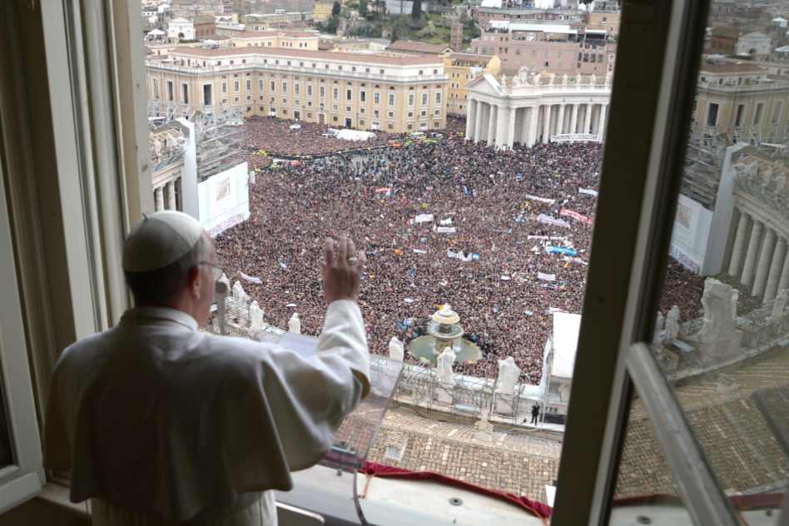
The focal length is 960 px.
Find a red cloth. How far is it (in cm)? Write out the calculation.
Location: (457, 483)
Endpoints: (365, 463), (548, 508)
Apparent size = √((548 - 365)² + (508 - 463)²) = 188 px
True size ≈ 66.2 cm
Depth = focal length × true size / apparent size = 960 × 66.2 / 188 = 338.0 cm
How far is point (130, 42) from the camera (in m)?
3.23
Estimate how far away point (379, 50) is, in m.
3.05
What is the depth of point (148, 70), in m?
3.39
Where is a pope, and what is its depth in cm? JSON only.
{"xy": [198, 422], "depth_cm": 241.6}
